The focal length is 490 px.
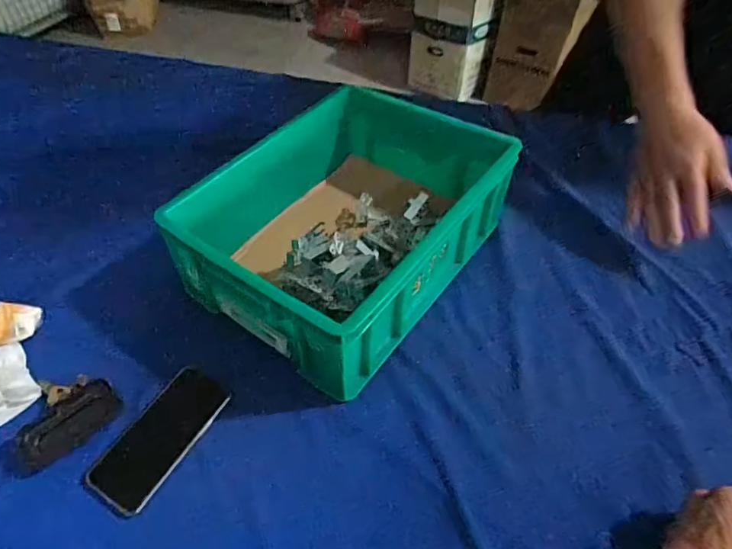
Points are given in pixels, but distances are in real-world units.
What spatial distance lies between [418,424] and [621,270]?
1.292 ft

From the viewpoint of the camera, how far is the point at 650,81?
737mm

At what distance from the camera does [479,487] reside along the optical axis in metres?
0.516

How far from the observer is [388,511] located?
0.506 meters

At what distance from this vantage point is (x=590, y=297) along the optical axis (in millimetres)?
697

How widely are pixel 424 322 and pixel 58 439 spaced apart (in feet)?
1.512

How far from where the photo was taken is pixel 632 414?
576 mm

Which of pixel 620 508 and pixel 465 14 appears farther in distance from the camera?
pixel 465 14

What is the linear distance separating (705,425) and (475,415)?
24.8 cm

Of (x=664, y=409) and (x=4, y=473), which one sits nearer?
(x=4, y=473)

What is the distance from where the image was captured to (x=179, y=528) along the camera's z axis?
1.576ft

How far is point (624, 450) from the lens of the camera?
54.8cm

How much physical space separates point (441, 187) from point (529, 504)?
0.473 m

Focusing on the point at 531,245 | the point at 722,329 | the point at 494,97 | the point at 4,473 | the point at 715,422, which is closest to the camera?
the point at 4,473

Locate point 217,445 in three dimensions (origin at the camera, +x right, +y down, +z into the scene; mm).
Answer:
(-167, 192, 537)

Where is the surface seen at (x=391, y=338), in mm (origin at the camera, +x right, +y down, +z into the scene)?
(31, 80, 620)

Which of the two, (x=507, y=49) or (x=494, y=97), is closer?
(x=507, y=49)

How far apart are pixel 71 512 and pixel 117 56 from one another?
3.870 feet

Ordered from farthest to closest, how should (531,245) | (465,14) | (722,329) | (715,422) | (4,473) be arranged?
1. (465,14)
2. (531,245)
3. (722,329)
4. (715,422)
5. (4,473)

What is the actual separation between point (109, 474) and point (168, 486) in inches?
2.56

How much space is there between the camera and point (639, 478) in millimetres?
526

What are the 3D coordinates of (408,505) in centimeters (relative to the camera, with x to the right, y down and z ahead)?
(4.2, 23.6, 50.7)

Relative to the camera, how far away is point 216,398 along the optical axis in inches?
22.17
